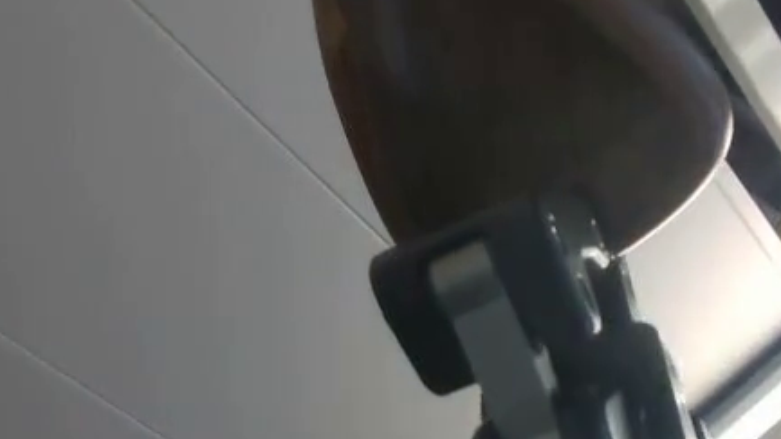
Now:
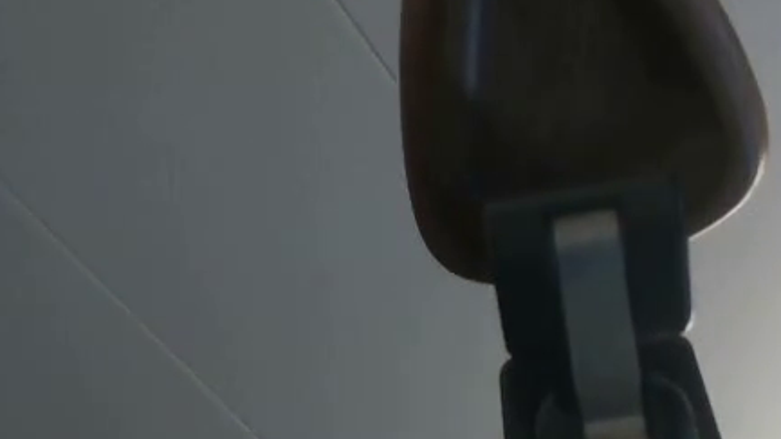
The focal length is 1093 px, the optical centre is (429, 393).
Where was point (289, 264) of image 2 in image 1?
[81, 214]
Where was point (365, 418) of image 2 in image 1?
[188, 350]
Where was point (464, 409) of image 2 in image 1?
[282, 324]
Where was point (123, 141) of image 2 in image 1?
out of view
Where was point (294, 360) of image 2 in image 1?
[107, 307]
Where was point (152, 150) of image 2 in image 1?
out of view
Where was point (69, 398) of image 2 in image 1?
out of view
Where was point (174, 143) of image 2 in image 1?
out of view
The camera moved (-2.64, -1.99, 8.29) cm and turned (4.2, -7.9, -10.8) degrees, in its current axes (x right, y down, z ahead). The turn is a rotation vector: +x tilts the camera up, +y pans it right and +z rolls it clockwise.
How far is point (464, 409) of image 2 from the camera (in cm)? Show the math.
Match in image 1: (282, 324)
Lens distortion: small
Corrected for the turn = (282, 324) rotated by (-4.2, 7.9, 10.8) degrees = (441, 392)
Shift in x = 441 − 464 = -23 px
Pixels from centre = 441 − 429 = 12 px
Depth = (focal length × move right − pixels from centre × move ahead) / shift = (1093 × (-2.64) − 12 × 8.29) / (-23) = (-2885.52 − 99.48) / (-23) = -2985 / (-23) = 129.8 cm
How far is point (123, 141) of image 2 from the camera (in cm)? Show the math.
Match in image 1: out of view, so can't triangulate
Depth ≈ 111.8 cm
